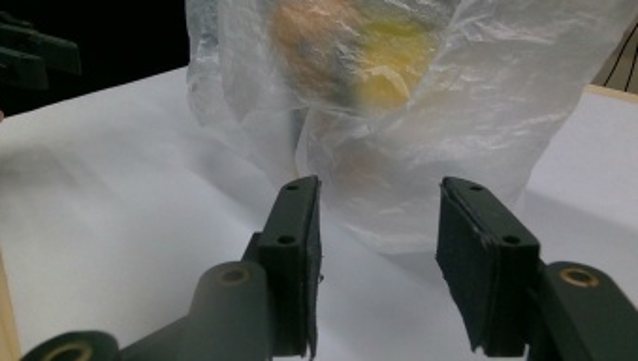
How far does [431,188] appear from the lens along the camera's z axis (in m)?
0.173

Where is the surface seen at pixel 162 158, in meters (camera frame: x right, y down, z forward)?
(-0.147, -0.020, 0.395)

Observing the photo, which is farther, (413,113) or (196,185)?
(196,185)

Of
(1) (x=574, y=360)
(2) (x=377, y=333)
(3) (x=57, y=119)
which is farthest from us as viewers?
(3) (x=57, y=119)

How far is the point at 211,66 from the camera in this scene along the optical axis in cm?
32.8

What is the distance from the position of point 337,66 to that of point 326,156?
6.5cm

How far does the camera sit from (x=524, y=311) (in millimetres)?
73

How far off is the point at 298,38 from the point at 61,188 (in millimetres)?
267

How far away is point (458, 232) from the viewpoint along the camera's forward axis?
0.091 m

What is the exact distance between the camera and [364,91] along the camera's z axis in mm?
229

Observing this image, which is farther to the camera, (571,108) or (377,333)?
(377,333)

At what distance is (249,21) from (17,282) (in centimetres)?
23.1

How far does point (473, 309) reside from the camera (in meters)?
0.082

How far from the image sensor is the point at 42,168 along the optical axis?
1.343 feet

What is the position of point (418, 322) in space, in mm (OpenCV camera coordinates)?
(53, 75, 211)

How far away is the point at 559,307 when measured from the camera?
60 millimetres

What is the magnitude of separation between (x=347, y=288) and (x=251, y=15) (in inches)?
7.17

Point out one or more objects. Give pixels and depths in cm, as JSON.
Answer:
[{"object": "bag", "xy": [398, 81], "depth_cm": 22.0}]
